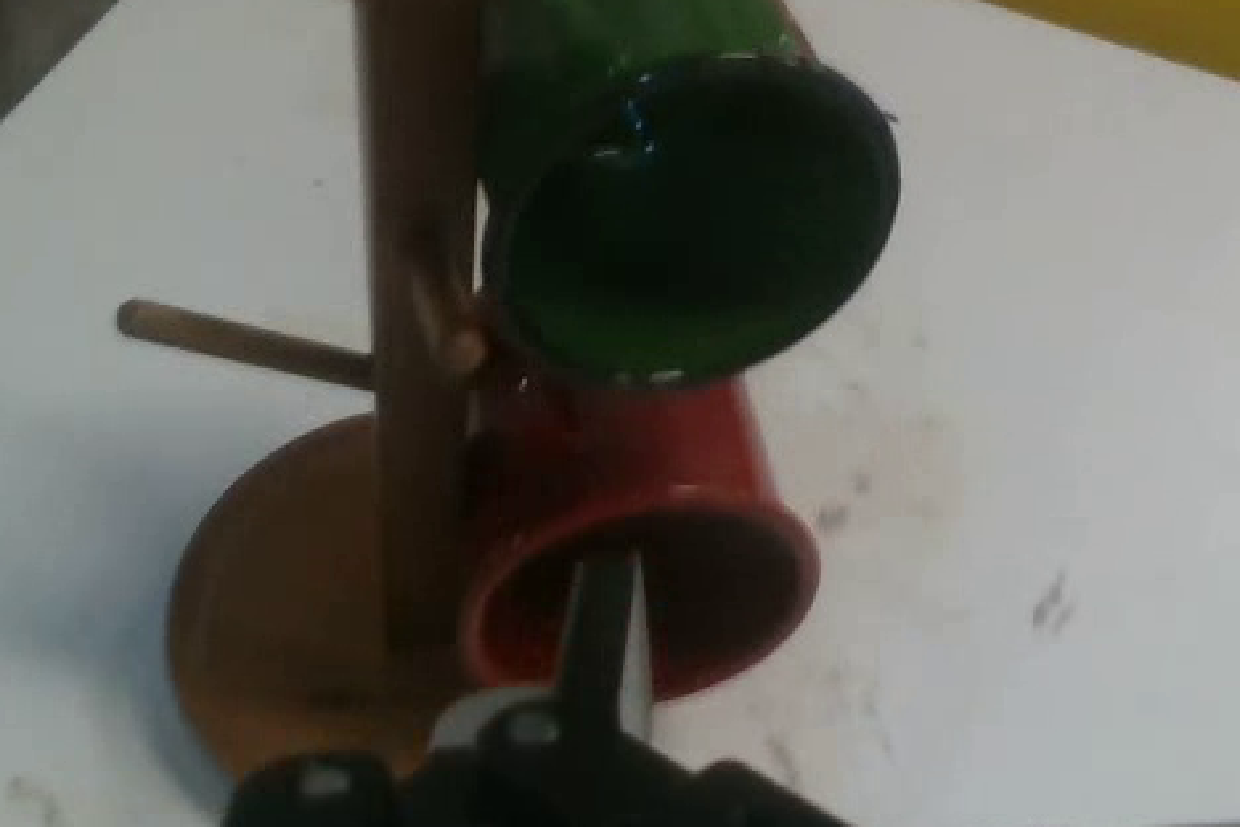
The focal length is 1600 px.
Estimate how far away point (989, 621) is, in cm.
57.1
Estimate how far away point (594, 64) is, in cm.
31.5
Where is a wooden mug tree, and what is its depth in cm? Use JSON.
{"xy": [319, 584], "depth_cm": 52.3}
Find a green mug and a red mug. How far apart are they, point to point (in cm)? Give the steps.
Green mug: pixel (690, 184), depth ≈ 39.4 cm
Red mug: pixel (578, 470), depth ≈ 42.1 cm
Difference across the image ≈ 7.9 cm
Depth difference = 42.1 - 39.4 = 2.7 cm
Distance = sqrt(difference across the image^2 + depth difference^2) = sqrt(7.9^2 + 2.7^2) = 8.3 cm
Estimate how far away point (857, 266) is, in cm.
35.6
